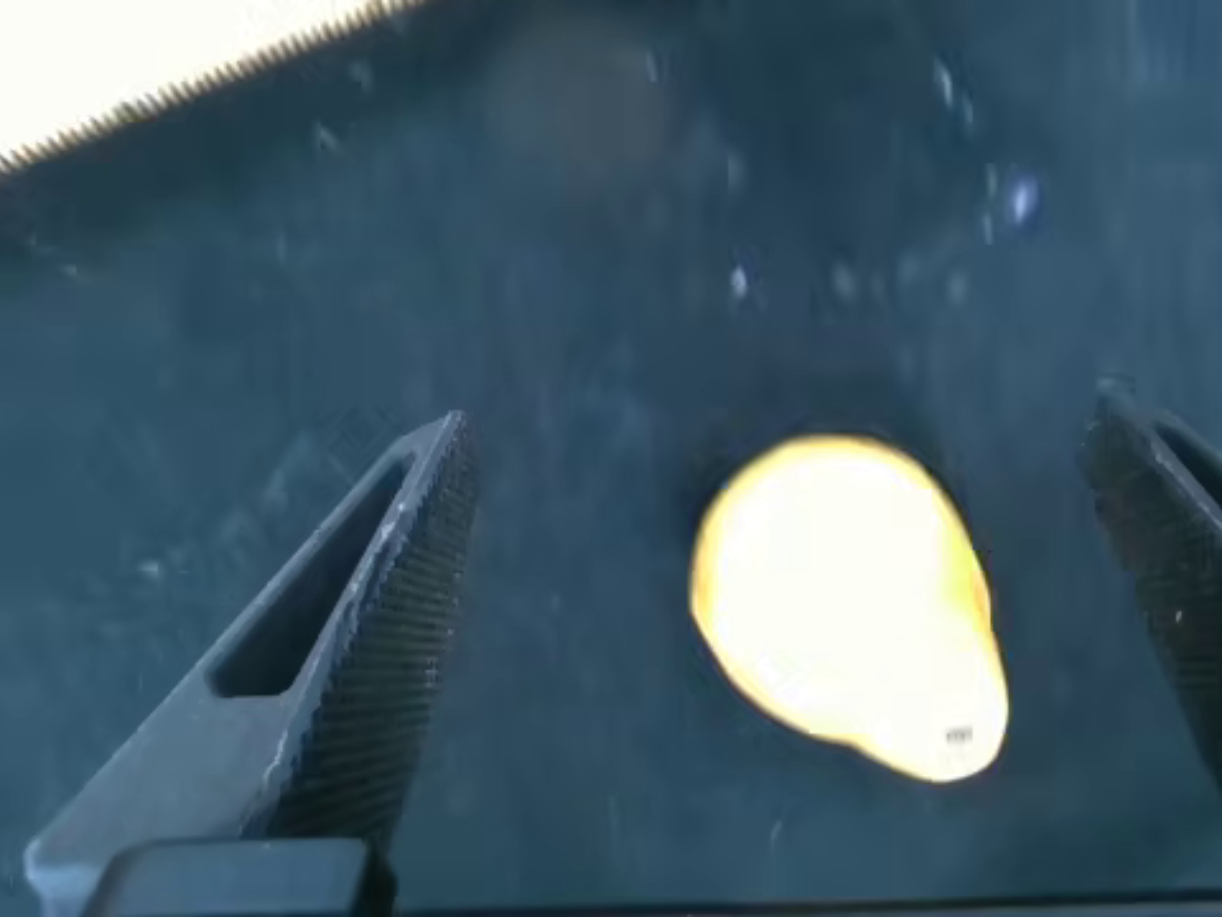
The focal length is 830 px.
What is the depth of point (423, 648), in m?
0.097
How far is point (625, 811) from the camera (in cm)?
23.4
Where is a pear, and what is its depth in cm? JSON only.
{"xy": [854, 607], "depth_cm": 16.4}
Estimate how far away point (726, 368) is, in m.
0.218
